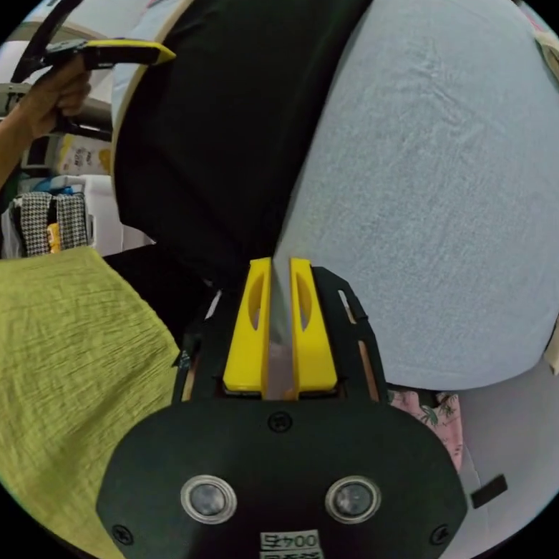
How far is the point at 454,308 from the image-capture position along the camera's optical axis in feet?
0.910

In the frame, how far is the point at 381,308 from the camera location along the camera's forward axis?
1.017ft

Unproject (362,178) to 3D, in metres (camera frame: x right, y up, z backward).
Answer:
(0.123, 0.149, -0.262)

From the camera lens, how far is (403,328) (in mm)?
310

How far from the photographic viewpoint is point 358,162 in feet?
0.842

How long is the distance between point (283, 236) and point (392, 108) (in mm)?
278

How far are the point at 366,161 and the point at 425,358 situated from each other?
37.1 cm

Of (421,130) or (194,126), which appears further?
(194,126)

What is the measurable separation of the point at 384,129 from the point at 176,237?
1.305ft

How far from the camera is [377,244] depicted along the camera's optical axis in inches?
11.20

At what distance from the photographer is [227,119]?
10.26 inches

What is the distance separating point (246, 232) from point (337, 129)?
0.704 ft

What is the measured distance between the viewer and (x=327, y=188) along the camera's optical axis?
0.279 metres

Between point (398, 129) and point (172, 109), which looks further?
point (172, 109)

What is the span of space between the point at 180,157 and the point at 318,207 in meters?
0.259

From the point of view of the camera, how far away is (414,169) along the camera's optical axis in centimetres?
23.8

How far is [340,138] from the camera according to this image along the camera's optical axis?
251mm

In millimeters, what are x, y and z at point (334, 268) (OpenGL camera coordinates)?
(87, 17, -311)

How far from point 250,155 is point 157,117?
23.4cm

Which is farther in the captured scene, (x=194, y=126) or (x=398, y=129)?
(x=194, y=126)

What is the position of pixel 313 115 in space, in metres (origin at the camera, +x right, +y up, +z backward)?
(0.052, 0.252, -0.248)
